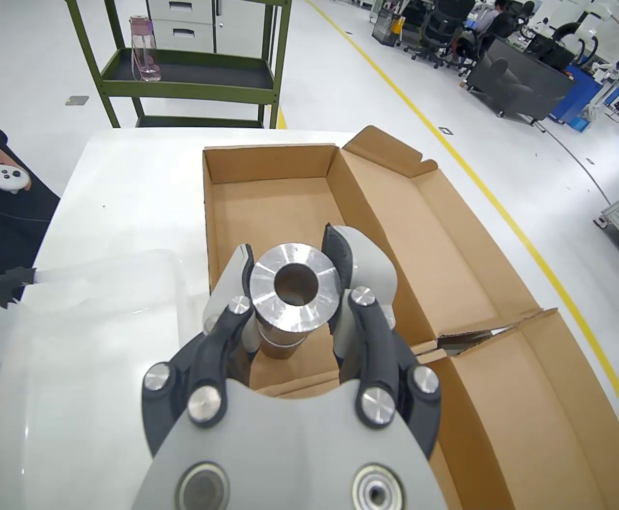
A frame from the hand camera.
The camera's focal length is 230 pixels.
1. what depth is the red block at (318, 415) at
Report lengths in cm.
Not in this picture.
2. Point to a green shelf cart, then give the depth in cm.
(192, 73), 94.9 cm
